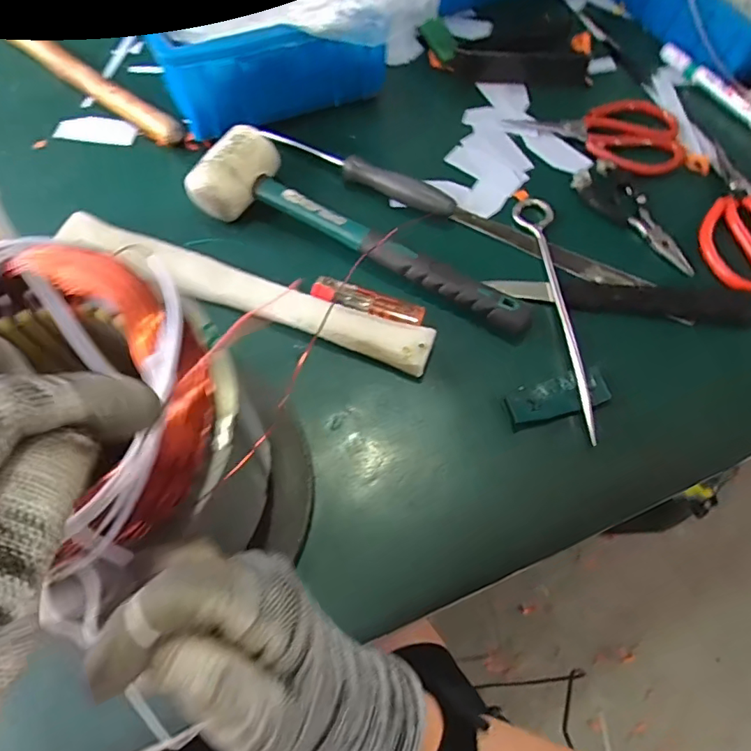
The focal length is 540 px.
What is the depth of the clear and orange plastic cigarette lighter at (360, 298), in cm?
41.3
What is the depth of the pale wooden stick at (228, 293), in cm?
40.5
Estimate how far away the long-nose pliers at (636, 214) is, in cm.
45.5
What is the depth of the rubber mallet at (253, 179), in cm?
41.5
